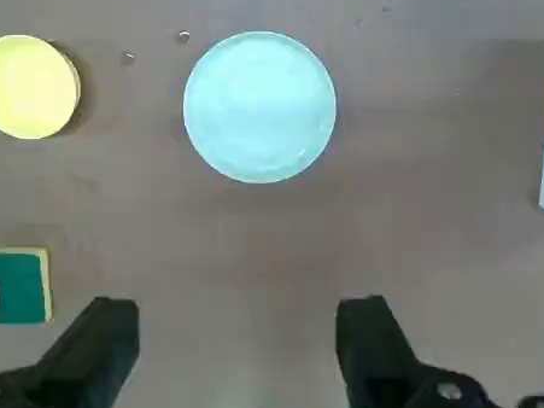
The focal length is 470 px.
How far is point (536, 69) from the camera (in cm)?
56.7
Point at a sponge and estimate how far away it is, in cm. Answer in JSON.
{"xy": [18, 268], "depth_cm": 60.7}
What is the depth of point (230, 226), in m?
0.621
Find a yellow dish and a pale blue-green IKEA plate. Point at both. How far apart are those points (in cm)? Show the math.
Yellow dish: pixel (27, 91), depth ≈ 56.9 cm
Pale blue-green IKEA plate: pixel (259, 97), depth ≈ 57.4 cm
Gap in the image plane ≈ 28.6 cm
Depth gap = 57.4 - 56.9 = 0.5 cm
Straight-line distance = √(gap in the image plane² + depth gap²) = √(28.6² + 0.5²) = 28.6 cm
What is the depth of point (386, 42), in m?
0.559
